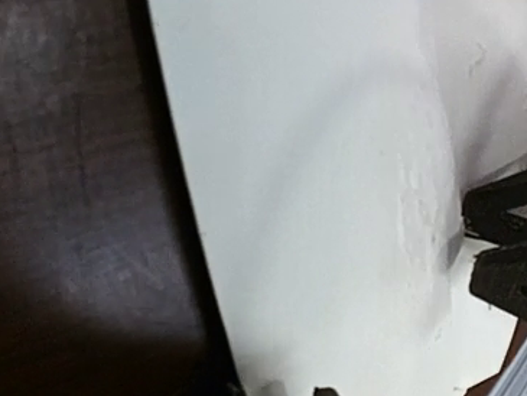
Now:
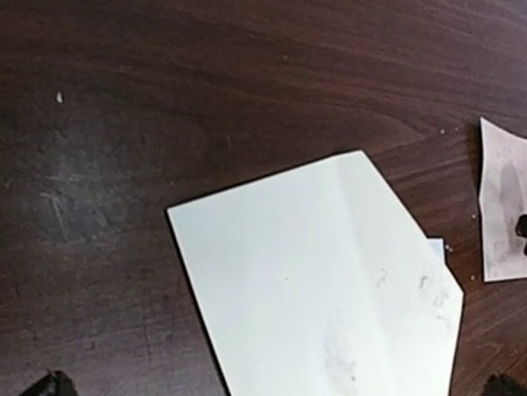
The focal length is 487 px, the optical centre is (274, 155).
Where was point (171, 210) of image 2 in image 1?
out of view
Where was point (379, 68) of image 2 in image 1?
out of view
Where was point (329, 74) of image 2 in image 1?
out of view
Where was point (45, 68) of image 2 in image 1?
out of view
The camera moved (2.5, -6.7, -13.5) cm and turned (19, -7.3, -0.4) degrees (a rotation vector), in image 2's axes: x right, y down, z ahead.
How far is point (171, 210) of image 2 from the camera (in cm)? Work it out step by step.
Same point in image 1: out of view, so can't triangulate
Depth by eye ≈ 21.9 cm
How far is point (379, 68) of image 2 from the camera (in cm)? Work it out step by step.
Same point in image 1: out of view, so can't triangulate
Depth by eye ≈ 33.2 cm
